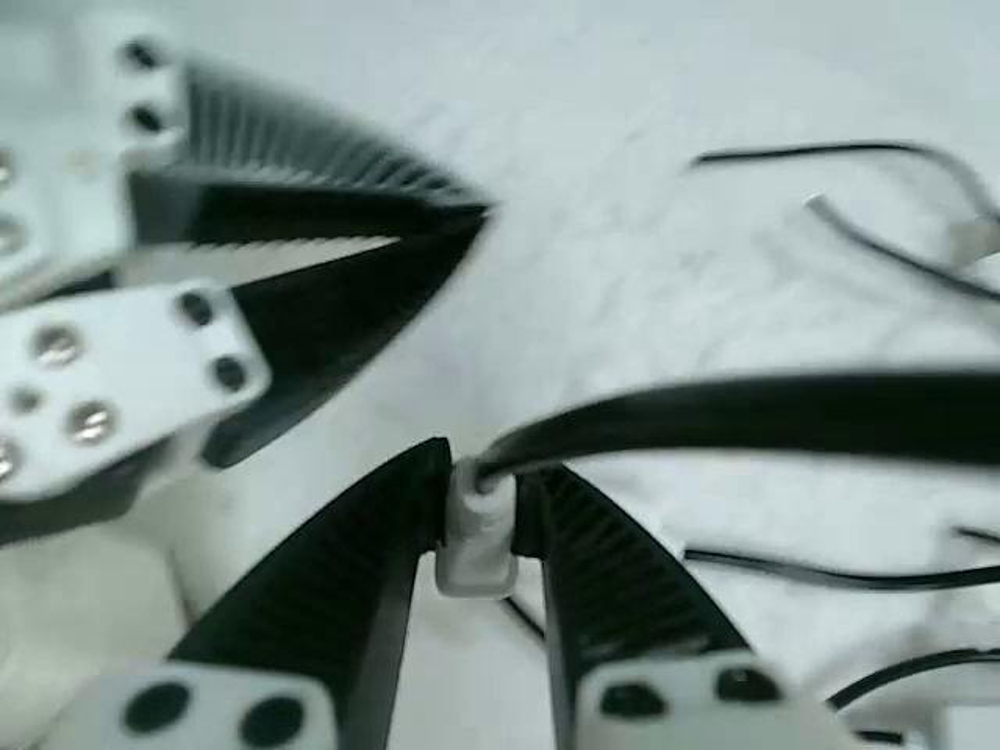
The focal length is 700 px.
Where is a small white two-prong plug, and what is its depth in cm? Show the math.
Location: (472, 539)
Edge pixels: (446, 528), (514, 528)
Size in the image = 514 − 446 = 68 px
Real size ≈ 1.2 cm
Distance from the camera = focal length × real size / size in the image = 700 × 1.2 / 68 = 12.4 cm
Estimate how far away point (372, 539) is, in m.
0.105
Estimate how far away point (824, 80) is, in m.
0.310
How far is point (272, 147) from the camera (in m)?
0.117
